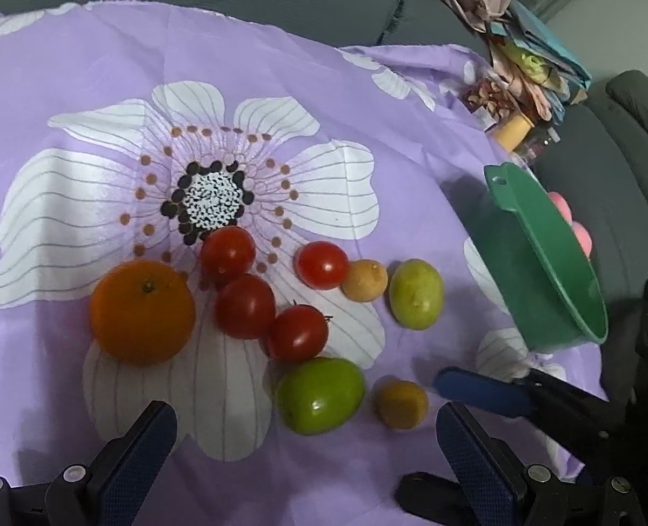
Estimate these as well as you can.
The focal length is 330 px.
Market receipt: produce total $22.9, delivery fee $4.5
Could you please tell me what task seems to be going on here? Picking up or sorting produce
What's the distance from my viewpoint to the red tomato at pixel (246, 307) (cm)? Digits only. 13.6
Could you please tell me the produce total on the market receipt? $22.9
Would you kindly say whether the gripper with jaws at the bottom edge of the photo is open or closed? The gripper is open, with its jaws spread apart.
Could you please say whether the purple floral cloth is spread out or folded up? The purple floral cloth is spread out, with some wrinkles.
